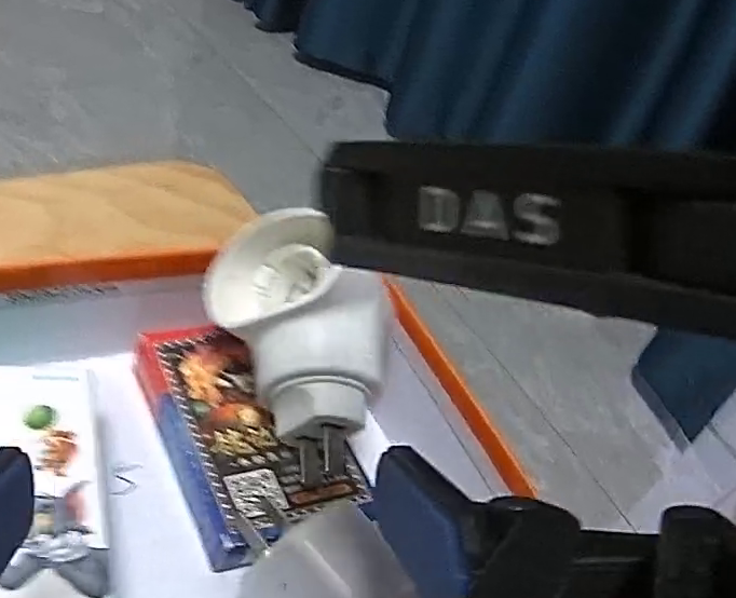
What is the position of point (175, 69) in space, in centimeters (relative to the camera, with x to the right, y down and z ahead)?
(-31.4, -38.5, 128.7)

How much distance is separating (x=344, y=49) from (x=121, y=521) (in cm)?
128.9

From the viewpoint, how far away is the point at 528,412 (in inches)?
37.35

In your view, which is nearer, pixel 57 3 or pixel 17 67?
pixel 17 67

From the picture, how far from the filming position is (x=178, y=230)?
366mm

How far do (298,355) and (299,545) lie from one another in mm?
62

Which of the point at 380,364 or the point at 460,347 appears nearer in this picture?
the point at 380,364

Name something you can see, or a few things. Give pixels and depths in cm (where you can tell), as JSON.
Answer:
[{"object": "orange box", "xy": [369, 446]}, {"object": "white adapter", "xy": [302, 330], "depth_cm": 24.9}]

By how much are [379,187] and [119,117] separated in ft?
3.641

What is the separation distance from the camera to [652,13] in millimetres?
1008

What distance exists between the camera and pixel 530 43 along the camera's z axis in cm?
109.5

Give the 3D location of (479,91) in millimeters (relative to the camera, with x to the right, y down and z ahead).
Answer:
(181, -319, 1228)

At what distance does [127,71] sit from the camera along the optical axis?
1.240 meters

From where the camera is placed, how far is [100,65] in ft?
4.029

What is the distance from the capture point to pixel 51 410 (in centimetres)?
22.5

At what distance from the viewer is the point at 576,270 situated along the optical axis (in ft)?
0.324

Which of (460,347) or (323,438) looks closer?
(323,438)

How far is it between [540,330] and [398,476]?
966 mm
